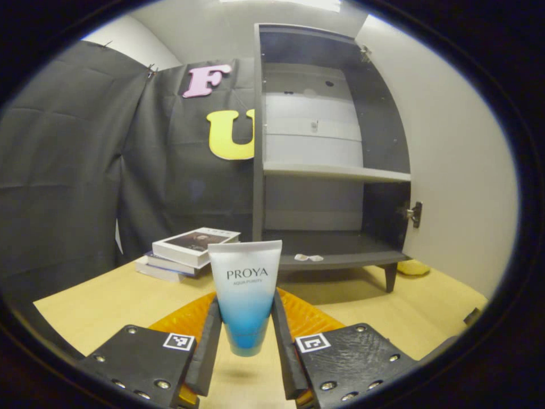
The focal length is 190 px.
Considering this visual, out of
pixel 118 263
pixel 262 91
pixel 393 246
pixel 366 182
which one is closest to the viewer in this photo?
pixel 262 91

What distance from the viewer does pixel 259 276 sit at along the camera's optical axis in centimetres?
11.9

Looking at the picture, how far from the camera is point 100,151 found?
62.5 centimetres

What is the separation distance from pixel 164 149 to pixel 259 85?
2.605ft

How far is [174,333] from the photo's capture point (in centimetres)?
6.7

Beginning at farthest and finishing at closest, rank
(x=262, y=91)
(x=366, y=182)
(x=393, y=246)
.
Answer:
(x=366, y=182)
(x=393, y=246)
(x=262, y=91)

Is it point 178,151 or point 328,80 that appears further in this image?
point 178,151

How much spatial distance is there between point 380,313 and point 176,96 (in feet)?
4.963

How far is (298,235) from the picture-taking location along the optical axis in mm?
572

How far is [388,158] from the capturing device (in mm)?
477

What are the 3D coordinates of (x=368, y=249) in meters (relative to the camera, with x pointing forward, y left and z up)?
(0.411, -0.253, -0.129)

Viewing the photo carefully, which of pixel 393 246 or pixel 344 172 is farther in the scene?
pixel 393 246

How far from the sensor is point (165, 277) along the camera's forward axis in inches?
17.73

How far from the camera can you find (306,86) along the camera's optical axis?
25.47 inches

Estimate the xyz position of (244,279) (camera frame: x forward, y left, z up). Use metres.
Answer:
(0.115, 0.018, -0.059)

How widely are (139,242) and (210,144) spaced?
0.819 metres

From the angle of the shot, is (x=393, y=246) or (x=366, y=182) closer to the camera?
(x=393, y=246)

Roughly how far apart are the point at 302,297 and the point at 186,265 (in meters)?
0.341

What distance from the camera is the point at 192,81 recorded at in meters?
0.884

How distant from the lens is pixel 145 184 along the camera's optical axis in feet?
2.859

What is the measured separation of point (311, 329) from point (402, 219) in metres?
0.458

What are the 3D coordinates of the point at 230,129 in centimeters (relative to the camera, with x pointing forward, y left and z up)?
(89.2, 21.8, 46.8)

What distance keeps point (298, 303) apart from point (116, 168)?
119.2cm
